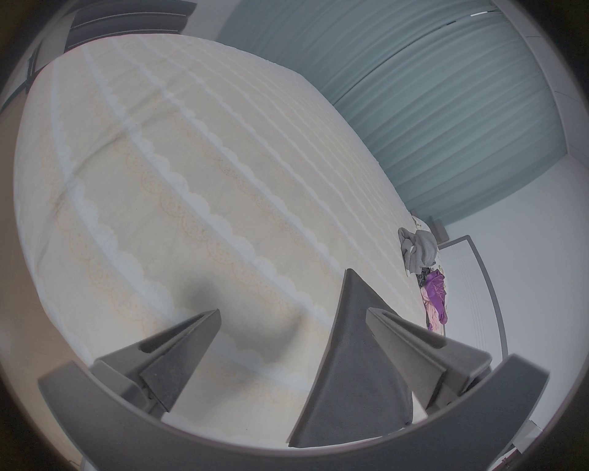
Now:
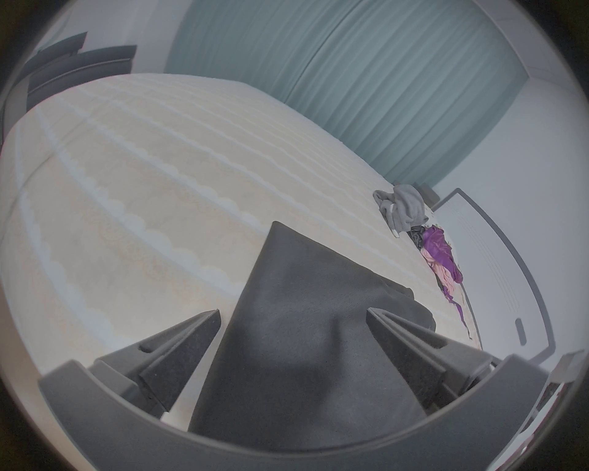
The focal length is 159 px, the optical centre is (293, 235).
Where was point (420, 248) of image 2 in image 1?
[420, 287]
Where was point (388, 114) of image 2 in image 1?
[428, 146]
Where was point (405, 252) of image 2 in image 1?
[410, 290]
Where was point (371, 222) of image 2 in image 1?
[394, 262]
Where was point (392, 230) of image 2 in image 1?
[406, 270]
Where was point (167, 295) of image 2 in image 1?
[296, 329]
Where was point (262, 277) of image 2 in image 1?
[346, 316]
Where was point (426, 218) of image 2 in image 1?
[434, 262]
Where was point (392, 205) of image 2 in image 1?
[412, 247]
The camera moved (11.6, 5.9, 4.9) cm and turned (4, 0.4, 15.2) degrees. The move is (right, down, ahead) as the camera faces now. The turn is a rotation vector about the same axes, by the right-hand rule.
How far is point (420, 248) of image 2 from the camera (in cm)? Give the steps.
Same point in image 1: (420, 287)
Lens distortion: too large to triangulate
Estimated depth ~ 50.2 cm
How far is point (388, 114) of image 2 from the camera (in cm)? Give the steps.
Same point in image 1: (428, 146)
Lens distortion: too large to triangulate
Estimated depth ~ 104.1 cm
